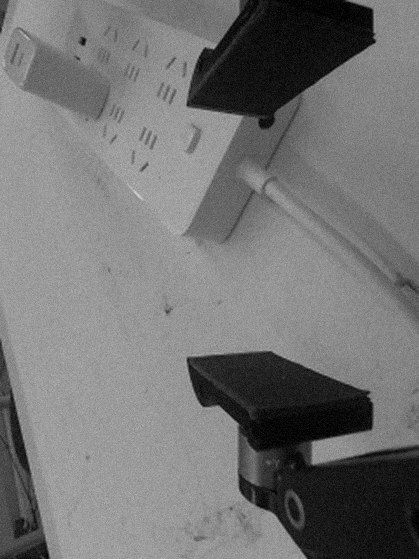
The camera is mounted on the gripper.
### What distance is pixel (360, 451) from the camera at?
14.6 cm

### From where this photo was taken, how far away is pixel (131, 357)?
26.3 cm

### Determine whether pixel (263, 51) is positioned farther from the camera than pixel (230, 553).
no

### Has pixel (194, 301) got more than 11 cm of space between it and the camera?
yes

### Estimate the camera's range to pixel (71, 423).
32.5 cm

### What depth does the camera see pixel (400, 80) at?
14.2 cm

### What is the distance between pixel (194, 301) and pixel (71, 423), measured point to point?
18.7 cm

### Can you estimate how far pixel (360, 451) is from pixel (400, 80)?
14.3 cm

